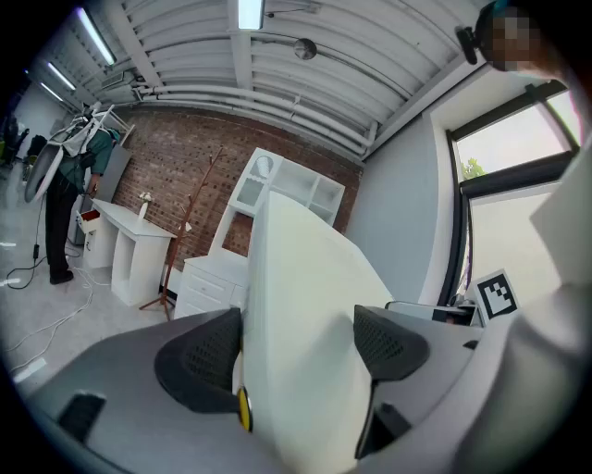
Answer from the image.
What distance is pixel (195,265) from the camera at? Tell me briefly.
Pixel (195,265) appears at a camera distance of 0.81m.
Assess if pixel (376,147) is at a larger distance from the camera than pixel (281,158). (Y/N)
Y
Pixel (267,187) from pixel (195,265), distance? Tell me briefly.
A string stretched from pixel (267,187) to pixel (195,265) would measure 0.88m.
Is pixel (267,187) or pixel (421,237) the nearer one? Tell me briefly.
Comparing pixel (267,187) and pixel (421,237), the smaller distance from the camera belongs to pixel (421,237).
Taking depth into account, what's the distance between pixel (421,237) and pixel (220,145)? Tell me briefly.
Between pixel (421,237) and pixel (220,145), the distance is 2.26m.
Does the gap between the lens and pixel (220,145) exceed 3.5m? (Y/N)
N
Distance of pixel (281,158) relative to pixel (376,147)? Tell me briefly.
Going straight from pixel (376,147) to pixel (281,158) covers 1.23m.
